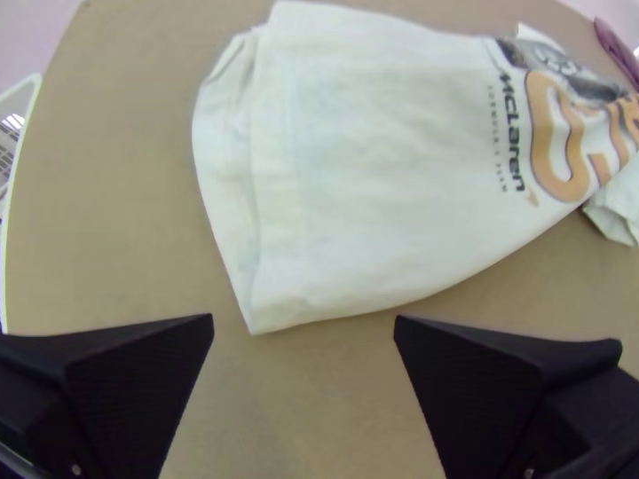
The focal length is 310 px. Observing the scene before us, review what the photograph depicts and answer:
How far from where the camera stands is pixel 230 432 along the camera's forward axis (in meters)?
0.174

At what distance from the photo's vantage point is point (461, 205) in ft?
0.606

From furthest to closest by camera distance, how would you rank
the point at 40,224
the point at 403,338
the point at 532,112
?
1. the point at 40,224
2. the point at 532,112
3. the point at 403,338

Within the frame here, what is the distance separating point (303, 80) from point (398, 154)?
0.086m

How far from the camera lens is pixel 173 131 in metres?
0.211

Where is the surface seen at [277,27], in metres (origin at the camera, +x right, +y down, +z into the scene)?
(-0.033, -0.180, 0.212)

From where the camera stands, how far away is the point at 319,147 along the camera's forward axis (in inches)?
7.61

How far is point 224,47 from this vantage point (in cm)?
22.8

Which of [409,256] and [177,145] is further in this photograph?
[177,145]

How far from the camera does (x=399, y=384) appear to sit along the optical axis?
0.187m

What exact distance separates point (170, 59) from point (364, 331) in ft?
0.932

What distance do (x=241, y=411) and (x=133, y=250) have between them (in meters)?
0.137

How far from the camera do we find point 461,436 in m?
0.063

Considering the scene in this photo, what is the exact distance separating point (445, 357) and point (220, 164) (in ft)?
0.605

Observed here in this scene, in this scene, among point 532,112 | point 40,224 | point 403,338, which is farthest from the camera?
point 40,224

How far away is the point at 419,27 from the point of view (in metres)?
0.220

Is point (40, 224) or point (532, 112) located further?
point (40, 224)

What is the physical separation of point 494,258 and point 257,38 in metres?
0.246

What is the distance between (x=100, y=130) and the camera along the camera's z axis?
21.0 centimetres

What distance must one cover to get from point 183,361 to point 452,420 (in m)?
0.081

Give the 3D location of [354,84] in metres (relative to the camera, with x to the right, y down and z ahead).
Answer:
(0.026, -0.108, 0.195)

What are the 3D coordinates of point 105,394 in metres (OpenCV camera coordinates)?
(-0.043, 0.032, 0.045)

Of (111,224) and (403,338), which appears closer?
(403,338)
